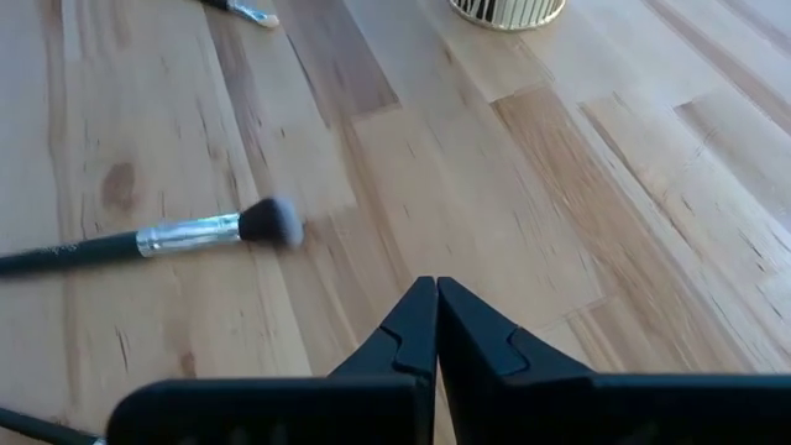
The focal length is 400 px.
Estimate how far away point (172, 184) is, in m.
0.200
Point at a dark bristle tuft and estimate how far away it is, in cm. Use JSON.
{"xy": [270, 223], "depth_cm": 17.8}
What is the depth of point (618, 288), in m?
0.172
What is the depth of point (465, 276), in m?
0.176
